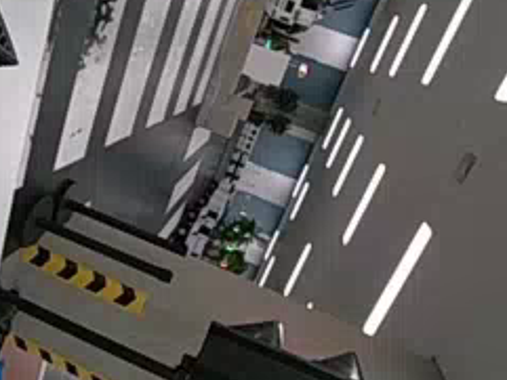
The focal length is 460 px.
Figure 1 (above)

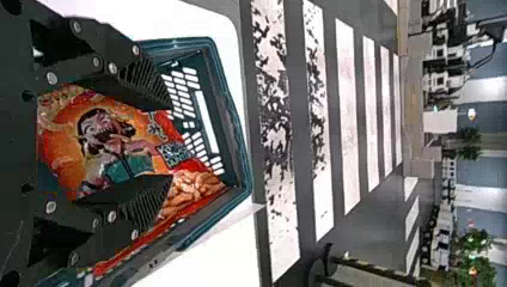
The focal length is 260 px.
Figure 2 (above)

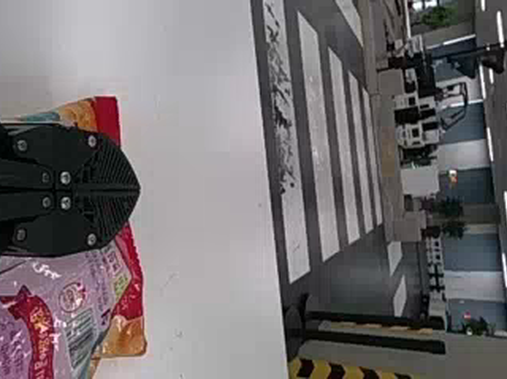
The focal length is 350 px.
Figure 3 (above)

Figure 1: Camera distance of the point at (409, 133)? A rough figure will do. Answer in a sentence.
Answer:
The distance from the camera to the point at (409, 133) is 6.0 m.
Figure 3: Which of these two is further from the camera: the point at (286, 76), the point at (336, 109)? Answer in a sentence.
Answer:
Measured from the camera, the farther of the point at (286, 76) and the point at (336, 109) is the point at (336, 109).
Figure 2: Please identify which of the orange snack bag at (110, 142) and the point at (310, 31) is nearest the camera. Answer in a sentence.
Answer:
Between the orange snack bag at (110, 142) and the point at (310, 31), the one closer to the camera is the orange snack bag at (110, 142).
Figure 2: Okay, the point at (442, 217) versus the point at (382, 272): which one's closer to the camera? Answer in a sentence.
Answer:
Comparing the point at (442, 217) with the point at (382, 272), the nearer to the camera is the point at (382, 272).
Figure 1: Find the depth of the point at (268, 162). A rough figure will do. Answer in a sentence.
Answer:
The point at (268, 162) appears at a camera distance of 15.8 m.
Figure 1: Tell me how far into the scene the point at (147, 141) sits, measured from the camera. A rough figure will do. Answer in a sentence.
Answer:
The picture puts the point at (147, 141) at a depth of 4.5 m.
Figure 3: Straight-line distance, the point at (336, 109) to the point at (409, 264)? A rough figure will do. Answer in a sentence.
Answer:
The distance of the point at (336, 109) from the point at (409, 264) is about 6.4 m.
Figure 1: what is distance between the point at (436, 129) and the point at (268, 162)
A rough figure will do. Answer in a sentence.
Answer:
The real-world distance between the point at (436, 129) and the point at (268, 162) is approximately 10.7 m.
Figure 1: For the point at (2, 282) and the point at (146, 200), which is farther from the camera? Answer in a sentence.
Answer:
Comparing the point at (146, 200) and the point at (2, 282), the more distant object is the point at (146, 200).
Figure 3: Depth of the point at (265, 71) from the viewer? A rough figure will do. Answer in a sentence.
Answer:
The distance between the lens and the point at (265, 71) is 2.3 m.
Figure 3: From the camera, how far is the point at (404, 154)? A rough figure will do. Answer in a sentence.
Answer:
From the lens, the point at (404, 154) is about 9.2 m away.
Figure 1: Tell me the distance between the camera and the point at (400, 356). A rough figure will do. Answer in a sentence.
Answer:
The estimated depth of the point at (400, 356) from the camera is 3.2 m.
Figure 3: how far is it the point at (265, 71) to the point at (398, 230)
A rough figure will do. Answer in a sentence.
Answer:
The 3D distance between the point at (265, 71) and the point at (398, 230) comes to 4.8 m.
